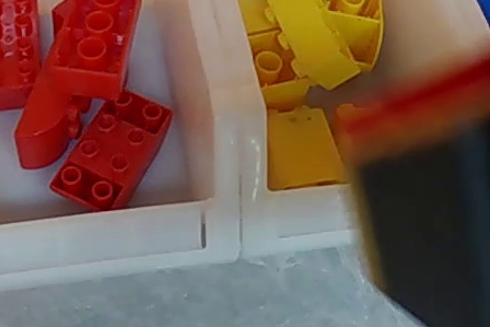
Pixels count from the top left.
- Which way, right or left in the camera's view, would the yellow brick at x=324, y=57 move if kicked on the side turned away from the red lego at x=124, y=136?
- Left
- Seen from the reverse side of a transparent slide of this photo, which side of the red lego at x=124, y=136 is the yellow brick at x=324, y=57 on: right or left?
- Left
